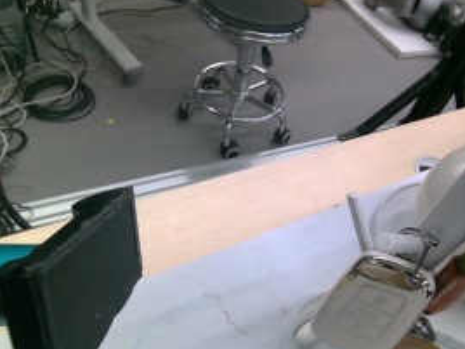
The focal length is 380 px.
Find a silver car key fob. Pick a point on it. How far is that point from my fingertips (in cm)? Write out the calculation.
Where the fingertips would meet: pixel (301, 210), depth ≈ 11.4 cm
Silver car key fob: pixel (372, 306), depth ≈ 17.9 cm
Ahead = object depth - fingertip depth = 17.9 - 11.4 = 6.5 cm
Right of the fingertips ≈ 3.9 cm
Down from the fingertips ≈ 5.0 cm
Straight-line distance = √(ahead² + right² + down²) = √(6.5² + 3.9² + 5.0²) = 9.1 cm
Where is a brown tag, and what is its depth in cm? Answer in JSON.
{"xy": [413, 348], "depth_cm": 21.7}
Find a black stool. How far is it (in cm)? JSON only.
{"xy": [252, 7], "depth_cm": 101.4}
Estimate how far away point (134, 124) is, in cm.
126.7
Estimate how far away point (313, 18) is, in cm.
210.3
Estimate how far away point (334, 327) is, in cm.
19.4
